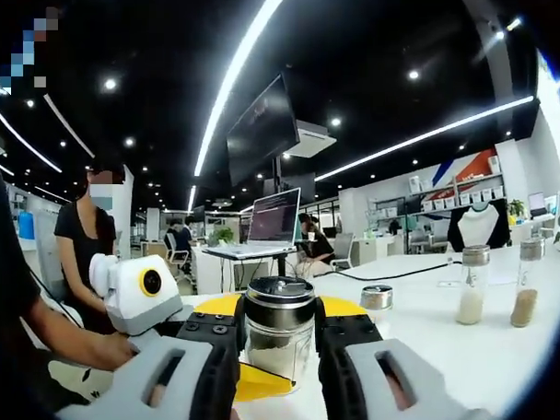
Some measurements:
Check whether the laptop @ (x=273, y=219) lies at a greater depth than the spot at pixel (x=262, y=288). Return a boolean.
True
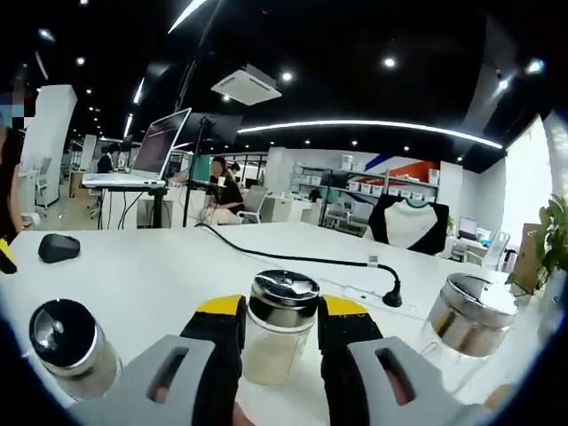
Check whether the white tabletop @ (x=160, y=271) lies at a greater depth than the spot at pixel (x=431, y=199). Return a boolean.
False
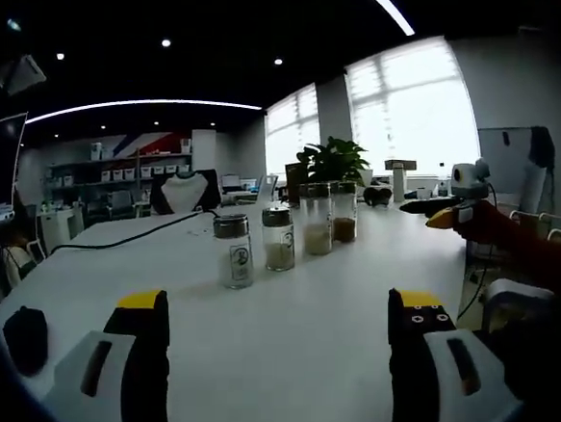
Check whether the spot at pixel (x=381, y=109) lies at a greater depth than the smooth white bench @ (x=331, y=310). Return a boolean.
True
